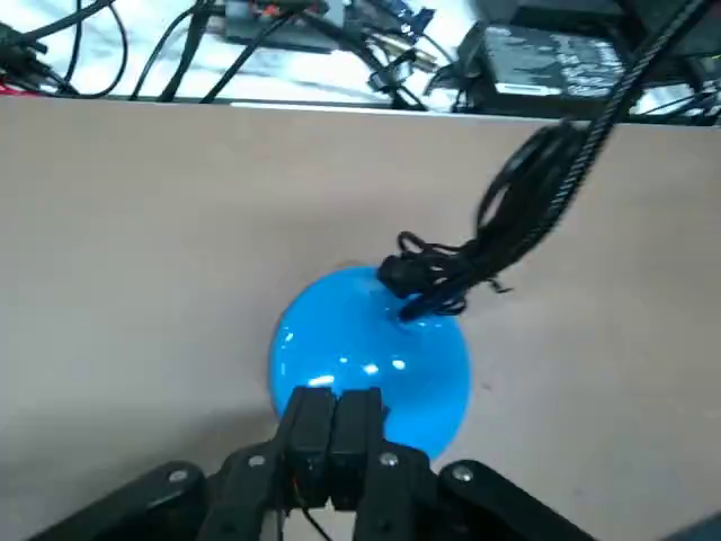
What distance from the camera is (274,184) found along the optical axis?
319 mm

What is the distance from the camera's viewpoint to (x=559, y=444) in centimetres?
32.7

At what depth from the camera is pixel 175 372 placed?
26.0 centimetres

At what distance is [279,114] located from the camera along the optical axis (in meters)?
0.339

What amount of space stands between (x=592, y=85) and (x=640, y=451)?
0.341 m

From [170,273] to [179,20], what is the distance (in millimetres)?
204

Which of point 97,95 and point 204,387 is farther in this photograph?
point 97,95

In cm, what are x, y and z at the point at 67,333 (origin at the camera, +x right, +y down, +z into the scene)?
(-17.1, 3.3, 24.9)

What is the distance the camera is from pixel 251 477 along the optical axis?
0.093m

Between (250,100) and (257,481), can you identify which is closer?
(257,481)

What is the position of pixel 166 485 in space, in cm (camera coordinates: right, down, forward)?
(-4.2, 4.5, 9.2)

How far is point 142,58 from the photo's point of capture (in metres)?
0.319

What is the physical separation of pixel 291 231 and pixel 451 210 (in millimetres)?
137

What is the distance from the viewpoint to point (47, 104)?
28.5 centimetres

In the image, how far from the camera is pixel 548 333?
356mm

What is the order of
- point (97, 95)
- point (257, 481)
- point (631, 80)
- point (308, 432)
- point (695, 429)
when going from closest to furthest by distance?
point (257, 481) → point (308, 432) → point (631, 80) → point (97, 95) → point (695, 429)

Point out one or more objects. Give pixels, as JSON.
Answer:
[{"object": "black cable", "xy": [451, 276]}]

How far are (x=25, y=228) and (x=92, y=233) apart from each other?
0.117ft
